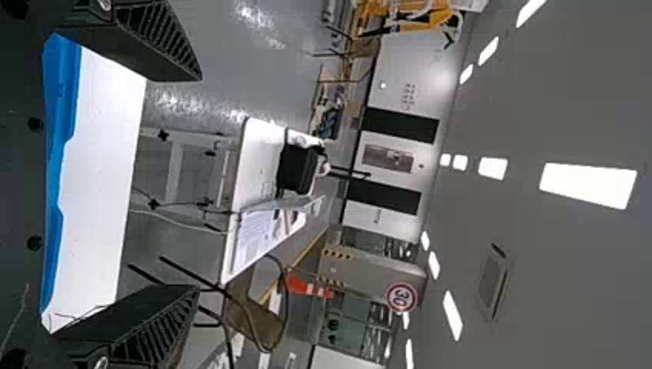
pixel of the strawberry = not in frame
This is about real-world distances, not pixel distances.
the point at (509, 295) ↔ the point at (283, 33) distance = 3.49 meters
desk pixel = (257, 154)
